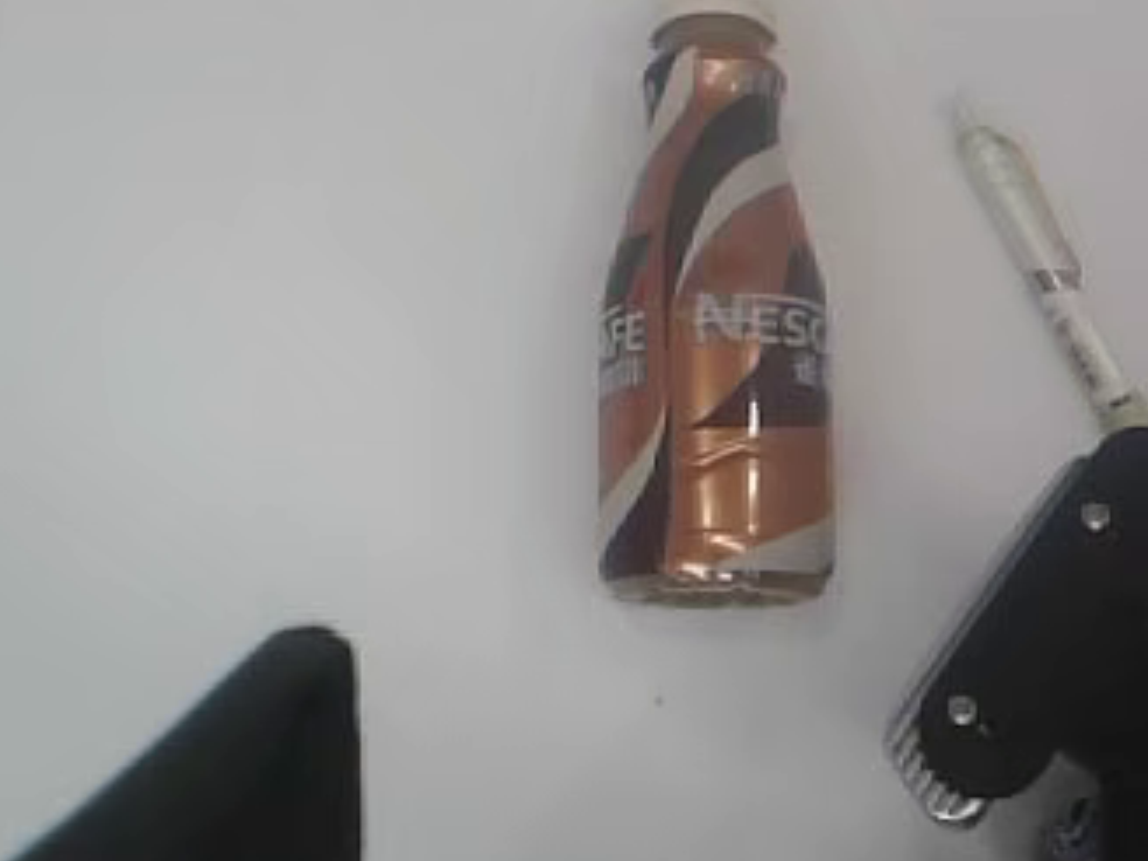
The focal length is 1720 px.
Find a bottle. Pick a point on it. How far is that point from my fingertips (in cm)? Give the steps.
Where the fingertips would meet: pixel (740, 748), depth ≈ 12.0 cm
Bottle: pixel (715, 306), depth ≈ 40.7 cm
Ahead = object depth - fingertip depth = 40.7 - 12.0 = 28.7 cm
Right of the fingertips ≈ 0.0 cm
Down from the fingertips ≈ -2.9 cm
Total distance = √(ahead² + right² + down²) = √(28.7² + 0.0² + (-2.9)²) = 28.8 cm
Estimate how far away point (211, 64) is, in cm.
46.3
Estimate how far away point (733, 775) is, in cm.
43.8
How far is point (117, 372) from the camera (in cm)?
44.4
